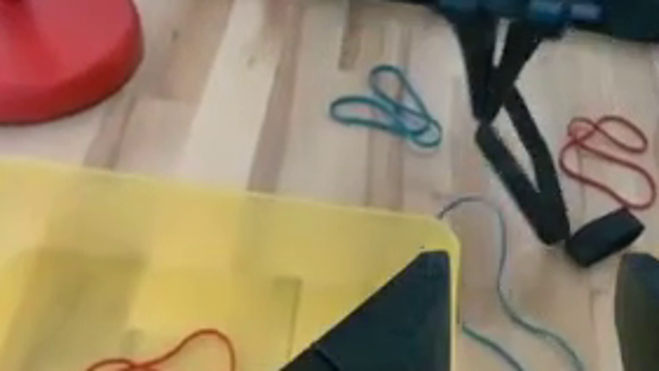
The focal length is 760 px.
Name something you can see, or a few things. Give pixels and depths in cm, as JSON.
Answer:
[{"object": "yellow bin", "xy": [19, 287], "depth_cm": 44.2}]

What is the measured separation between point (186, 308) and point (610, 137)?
0.324m

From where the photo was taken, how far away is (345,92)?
0.557 meters

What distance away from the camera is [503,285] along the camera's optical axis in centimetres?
45.9

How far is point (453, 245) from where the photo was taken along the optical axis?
399 millimetres

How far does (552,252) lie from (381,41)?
223 millimetres

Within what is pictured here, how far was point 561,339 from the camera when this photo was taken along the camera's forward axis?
1.431 ft

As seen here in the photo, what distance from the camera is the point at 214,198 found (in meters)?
0.413

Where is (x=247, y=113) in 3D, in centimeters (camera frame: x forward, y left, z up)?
(53.8, 5.4, 5.0)

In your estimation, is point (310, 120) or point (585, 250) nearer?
point (585, 250)

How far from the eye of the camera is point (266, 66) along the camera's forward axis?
0.569m

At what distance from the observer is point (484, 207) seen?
49.6 cm

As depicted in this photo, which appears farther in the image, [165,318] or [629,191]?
[629,191]

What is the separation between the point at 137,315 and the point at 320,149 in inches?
6.31

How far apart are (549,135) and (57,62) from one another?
0.337 m

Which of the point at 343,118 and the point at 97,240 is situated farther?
the point at 343,118

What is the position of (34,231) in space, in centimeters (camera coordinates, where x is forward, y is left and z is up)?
(45.1, 15.8, -2.4)

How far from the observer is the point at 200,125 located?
52.7cm
